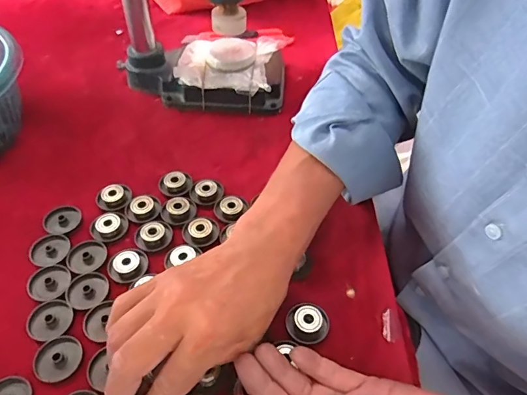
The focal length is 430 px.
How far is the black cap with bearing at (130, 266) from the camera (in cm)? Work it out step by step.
Endpoints: (107, 266), (148, 266)
Real size ≈ 3.5 cm
Size in pixels = 148 - 107 = 41 px
Depth = focal length · real size / size in pixels = 430 · 3.5 / 41 = 36.7 cm
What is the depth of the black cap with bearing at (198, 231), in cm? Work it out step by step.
Endpoints: (182, 233), (219, 233)
Real size ≈ 3.5 cm
Size in pixels = 219 - 182 = 37 px
Depth = focal length · real size / size in pixels = 430 · 3.5 / 37 = 40.7 cm
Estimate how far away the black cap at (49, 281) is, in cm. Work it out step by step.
Endpoints: (27, 283), (70, 283)
Real size ≈ 3.6 cm
Size in pixels = 70 - 27 = 43 px
Depth = focal length · real size / size in pixels = 430 · 3.6 / 43 = 36.0 cm
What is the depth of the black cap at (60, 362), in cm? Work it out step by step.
Endpoints: (33, 358), (82, 358)
Real size ≈ 3.6 cm
Size in pixels = 82 - 33 = 49 px
Depth = focal length · real size / size in pixels = 430 · 3.6 / 49 = 31.6 cm
